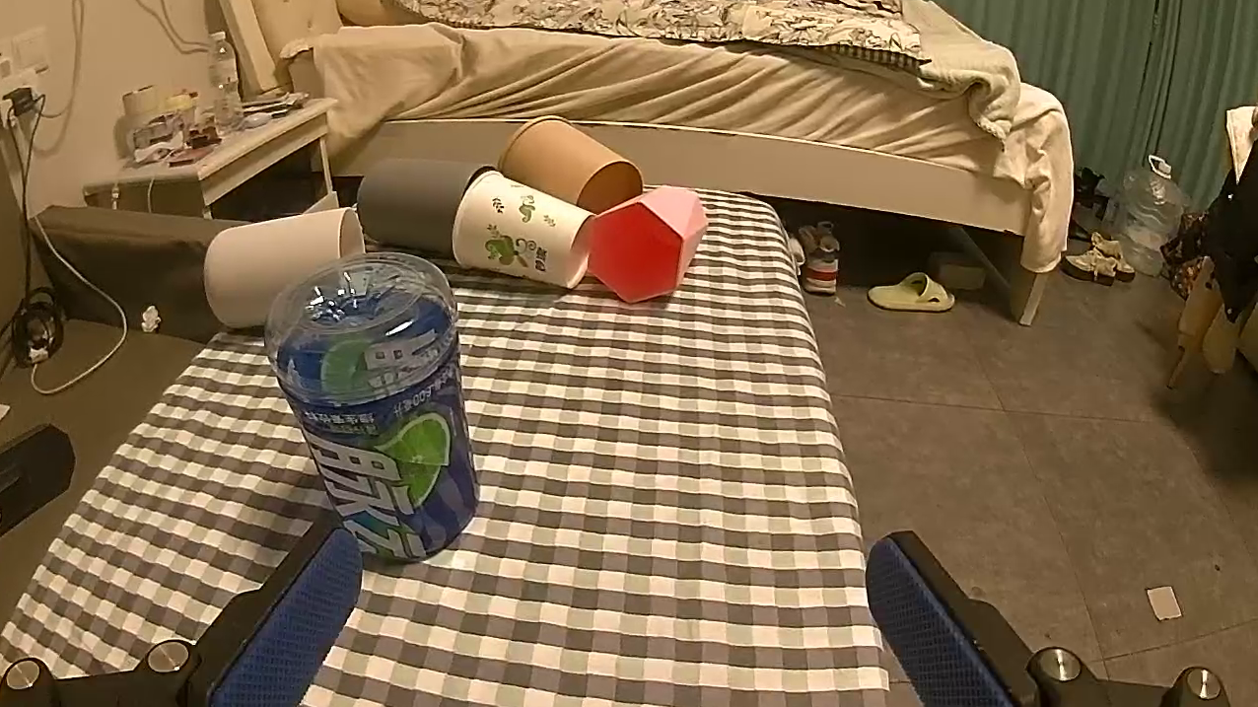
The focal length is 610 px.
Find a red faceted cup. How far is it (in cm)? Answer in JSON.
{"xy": [646, 240], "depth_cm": 37.5}
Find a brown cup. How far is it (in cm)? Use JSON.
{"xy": [569, 161], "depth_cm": 42.8}
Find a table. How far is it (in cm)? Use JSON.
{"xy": [618, 678], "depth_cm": 19.4}
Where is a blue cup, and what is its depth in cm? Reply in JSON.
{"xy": [382, 412], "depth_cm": 18.9}
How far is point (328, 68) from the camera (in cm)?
124.4
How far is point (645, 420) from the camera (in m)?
0.308
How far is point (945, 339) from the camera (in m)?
1.305
